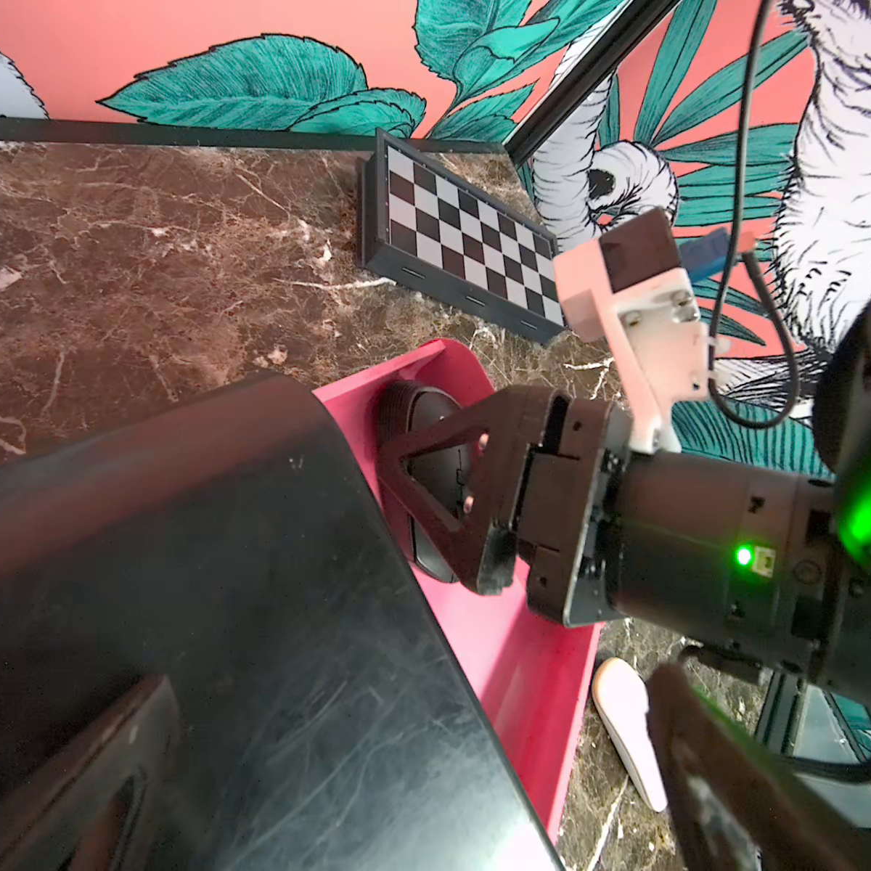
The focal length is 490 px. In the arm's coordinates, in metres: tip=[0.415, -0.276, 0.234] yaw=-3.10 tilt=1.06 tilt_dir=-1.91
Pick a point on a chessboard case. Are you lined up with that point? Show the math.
Chessboard case: at (443, 240)
Going straight down, the gripper lands at: (337, 697)
Error right in the image ≈ 0.152 m
Error up in the image ≈ 0.353 m
Image right, in the arm's axes = (cos(yaw), sin(yaw)) = (cos(-3.10), sin(-3.10)) = (-0.999, -0.042)
Image up, in the arm's axes = (-sin(yaw), cos(yaw)) = (0.042, -0.999)
Move = error right * image right + error up * image up = 0.152 * (-0.999, -0.042) + 0.353 * (0.042, -0.999) = (-0.137, -0.359) m
Target = tip + move = (0.415, -0.276) + (-0.137, -0.359) = (0.278, -0.635) m
Length of the move = sqrt((-0.137)^2 + (-0.359)^2) = 0.384 m
Lined up (within 0.02 m)? 0.384 >= 0.02, so no
